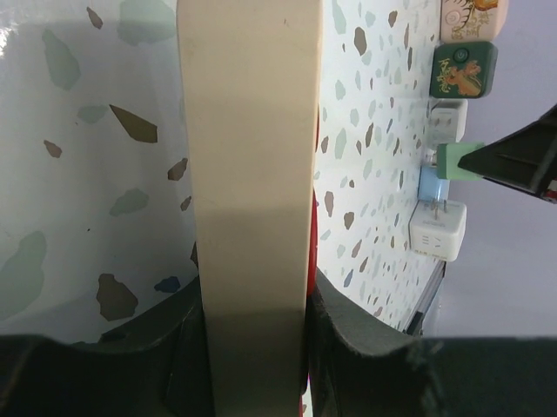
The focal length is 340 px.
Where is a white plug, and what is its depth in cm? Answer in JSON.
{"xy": [438, 221], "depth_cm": 40.8}
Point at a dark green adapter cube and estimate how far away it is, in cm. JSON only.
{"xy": [463, 71], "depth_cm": 36.0}
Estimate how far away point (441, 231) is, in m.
0.401
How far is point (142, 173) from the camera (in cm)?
11.5
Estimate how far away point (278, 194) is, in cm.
8.1
